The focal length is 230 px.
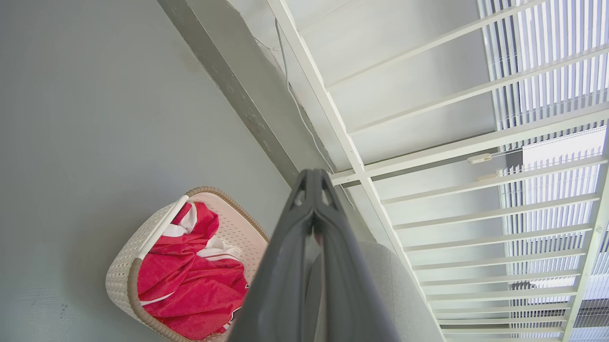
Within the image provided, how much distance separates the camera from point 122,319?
361 millimetres

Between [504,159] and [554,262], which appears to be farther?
[554,262]

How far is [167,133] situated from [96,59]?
18.9cm

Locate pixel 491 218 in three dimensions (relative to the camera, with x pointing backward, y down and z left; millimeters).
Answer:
(-1028, 259, -859)

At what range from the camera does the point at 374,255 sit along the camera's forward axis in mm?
733

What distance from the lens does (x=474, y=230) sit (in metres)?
1.097

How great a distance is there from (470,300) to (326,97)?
1.402 metres

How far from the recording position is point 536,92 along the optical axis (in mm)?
721

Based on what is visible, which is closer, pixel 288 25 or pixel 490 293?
pixel 288 25

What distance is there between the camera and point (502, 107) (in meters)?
0.781

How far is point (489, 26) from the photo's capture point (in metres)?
0.662

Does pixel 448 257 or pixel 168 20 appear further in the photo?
pixel 448 257

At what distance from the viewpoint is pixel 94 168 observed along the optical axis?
389 mm

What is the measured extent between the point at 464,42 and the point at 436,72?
0.426 feet

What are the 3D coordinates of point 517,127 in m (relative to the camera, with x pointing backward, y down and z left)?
(-0.758, -0.120, -0.727)

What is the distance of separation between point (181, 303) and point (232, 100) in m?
0.556

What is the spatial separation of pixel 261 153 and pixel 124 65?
0.445 metres

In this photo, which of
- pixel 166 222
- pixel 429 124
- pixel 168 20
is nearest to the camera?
pixel 166 222

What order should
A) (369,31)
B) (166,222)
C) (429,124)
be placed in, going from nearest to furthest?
(166,222), (369,31), (429,124)

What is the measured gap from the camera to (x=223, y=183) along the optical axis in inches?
24.78

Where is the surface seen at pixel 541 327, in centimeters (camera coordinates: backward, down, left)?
(-114.8, 90.5, -129.6)

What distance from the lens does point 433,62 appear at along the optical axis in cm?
87.2

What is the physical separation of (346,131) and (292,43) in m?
0.361
